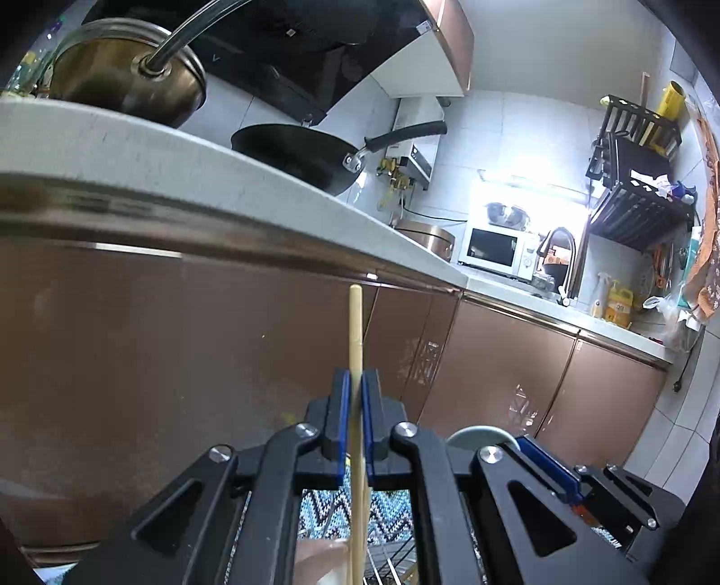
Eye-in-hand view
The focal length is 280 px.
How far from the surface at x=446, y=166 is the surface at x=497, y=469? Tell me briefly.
Between the surface at x=497, y=469 and the surface at x=446, y=166, the distance is 173.5 centimeters.

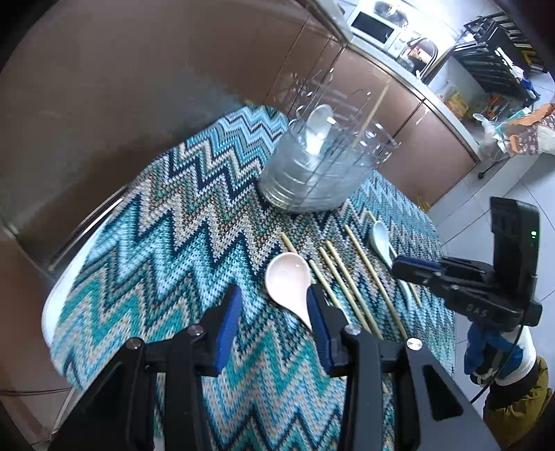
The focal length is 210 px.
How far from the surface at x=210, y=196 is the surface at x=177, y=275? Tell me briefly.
Between the surface at x=177, y=275 and the surface at x=210, y=196, the distance is 10.1 centimeters.

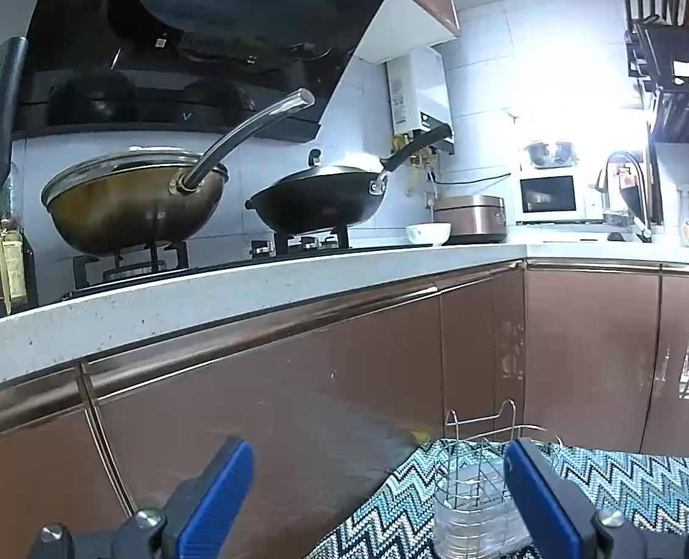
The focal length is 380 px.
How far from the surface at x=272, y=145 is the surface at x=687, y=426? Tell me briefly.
Between the surface at x=687, y=426 and the surface at x=272, y=145, the distance is 156.5 centimeters.

